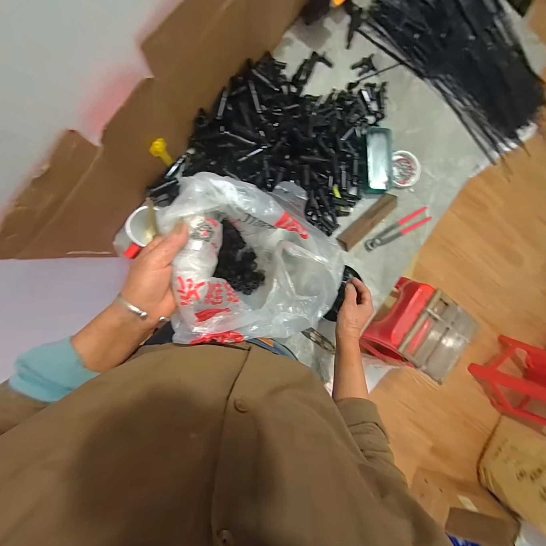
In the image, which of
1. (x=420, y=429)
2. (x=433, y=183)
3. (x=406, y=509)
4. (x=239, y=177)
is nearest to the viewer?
(x=406, y=509)

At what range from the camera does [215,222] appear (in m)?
0.308

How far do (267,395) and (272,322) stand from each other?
0.188 m

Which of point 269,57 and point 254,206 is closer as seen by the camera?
point 254,206

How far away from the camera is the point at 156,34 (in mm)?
296

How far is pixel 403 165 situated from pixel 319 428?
2.204 feet

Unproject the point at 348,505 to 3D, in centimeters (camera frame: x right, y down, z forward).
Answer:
(4.9, 15.2, 15.7)

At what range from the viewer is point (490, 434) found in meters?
1.760

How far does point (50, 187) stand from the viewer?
0.314 meters

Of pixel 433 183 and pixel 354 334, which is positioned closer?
pixel 354 334

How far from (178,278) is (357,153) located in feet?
1.827

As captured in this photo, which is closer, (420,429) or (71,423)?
(71,423)

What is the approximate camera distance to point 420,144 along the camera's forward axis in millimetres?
660

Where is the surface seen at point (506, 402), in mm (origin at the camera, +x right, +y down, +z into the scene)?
(1659, 921, 1710)

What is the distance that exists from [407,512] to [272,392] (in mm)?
128

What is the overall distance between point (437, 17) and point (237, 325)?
91.4 centimetres

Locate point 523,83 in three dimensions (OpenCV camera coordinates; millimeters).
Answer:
(717, -543, 690)

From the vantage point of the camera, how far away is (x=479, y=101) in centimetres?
66.8

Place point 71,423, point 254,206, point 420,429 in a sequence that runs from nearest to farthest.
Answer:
1. point 71,423
2. point 254,206
3. point 420,429

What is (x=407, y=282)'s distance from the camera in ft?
3.489

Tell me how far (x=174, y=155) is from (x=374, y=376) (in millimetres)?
1536

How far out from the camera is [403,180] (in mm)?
649

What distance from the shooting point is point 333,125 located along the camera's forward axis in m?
0.591
